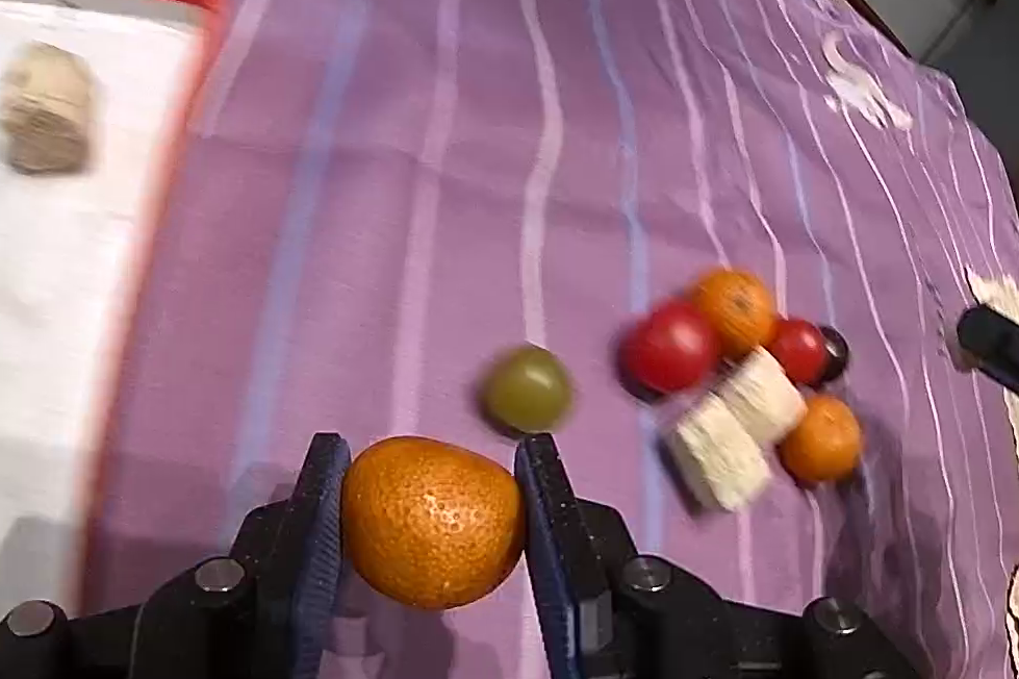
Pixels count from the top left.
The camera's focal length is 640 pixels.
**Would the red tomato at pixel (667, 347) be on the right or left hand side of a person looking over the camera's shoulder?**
Right

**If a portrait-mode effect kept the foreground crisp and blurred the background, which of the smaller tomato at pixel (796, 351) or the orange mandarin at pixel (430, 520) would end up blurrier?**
The smaller tomato

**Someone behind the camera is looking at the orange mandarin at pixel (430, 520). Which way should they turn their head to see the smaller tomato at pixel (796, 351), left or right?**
Right

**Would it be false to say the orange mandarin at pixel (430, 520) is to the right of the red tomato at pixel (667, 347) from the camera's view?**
Yes

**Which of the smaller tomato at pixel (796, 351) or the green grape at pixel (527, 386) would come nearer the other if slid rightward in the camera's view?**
The green grape

